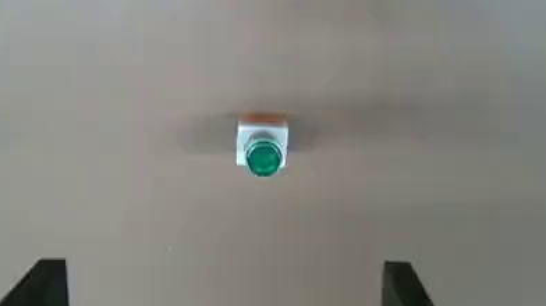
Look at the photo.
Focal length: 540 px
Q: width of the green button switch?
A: roughly 2.5 centimeters
